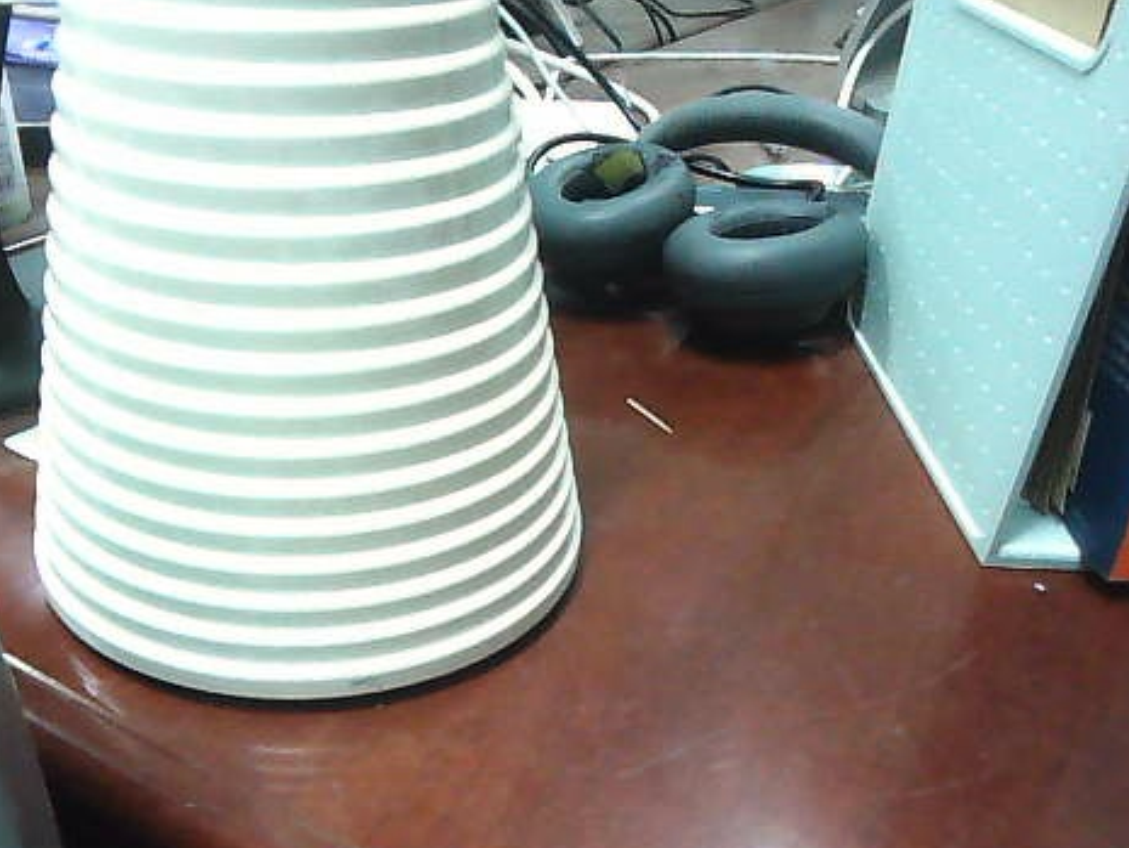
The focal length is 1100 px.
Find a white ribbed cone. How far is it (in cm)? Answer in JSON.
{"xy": [307, 355], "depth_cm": 28.0}
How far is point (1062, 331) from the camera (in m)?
0.33
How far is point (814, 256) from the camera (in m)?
0.48
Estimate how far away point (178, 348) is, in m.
0.28
